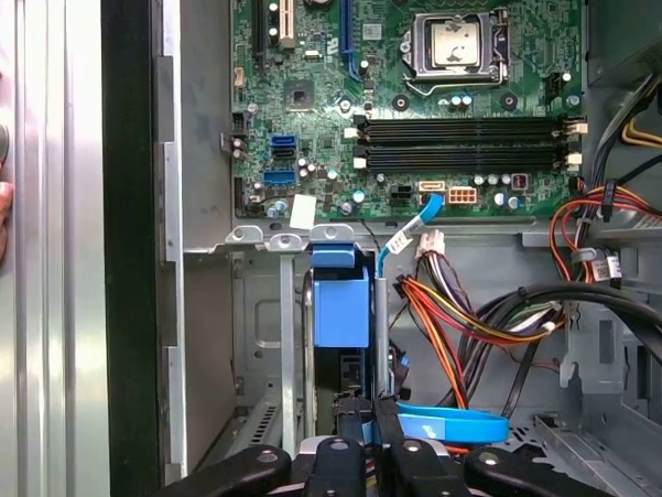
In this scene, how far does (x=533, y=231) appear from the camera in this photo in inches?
12.41

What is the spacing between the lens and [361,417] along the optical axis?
0.509 feet

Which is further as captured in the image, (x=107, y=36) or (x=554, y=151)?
(x=554, y=151)

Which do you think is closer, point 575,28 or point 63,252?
point 575,28

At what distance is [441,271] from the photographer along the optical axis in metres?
0.298

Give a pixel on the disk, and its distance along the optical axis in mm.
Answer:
(342, 311), 173 mm

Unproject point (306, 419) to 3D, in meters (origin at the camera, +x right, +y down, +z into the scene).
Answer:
(-0.010, 0.070, 0.179)

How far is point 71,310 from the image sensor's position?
34.5 centimetres

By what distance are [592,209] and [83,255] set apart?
37.7 cm

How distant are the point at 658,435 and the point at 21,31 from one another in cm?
52.0

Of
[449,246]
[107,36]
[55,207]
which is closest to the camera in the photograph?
[107,36]

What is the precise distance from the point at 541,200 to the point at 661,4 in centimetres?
12.6

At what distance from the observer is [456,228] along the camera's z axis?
1.047 feet

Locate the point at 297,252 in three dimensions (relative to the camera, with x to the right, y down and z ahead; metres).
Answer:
(-0.013, 0.002, 0.175)

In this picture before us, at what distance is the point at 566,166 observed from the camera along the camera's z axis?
304 mm

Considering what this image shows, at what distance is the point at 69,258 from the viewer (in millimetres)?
345

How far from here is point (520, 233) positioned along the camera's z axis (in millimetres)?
318

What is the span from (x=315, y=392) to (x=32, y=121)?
0.329 meters
